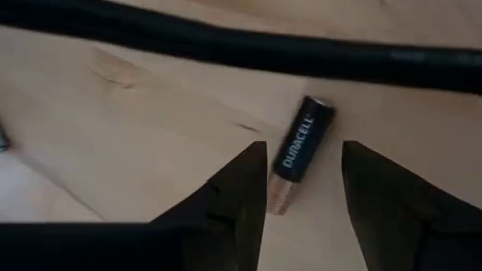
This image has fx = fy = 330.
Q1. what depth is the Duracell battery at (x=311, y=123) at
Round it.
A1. 12 cm

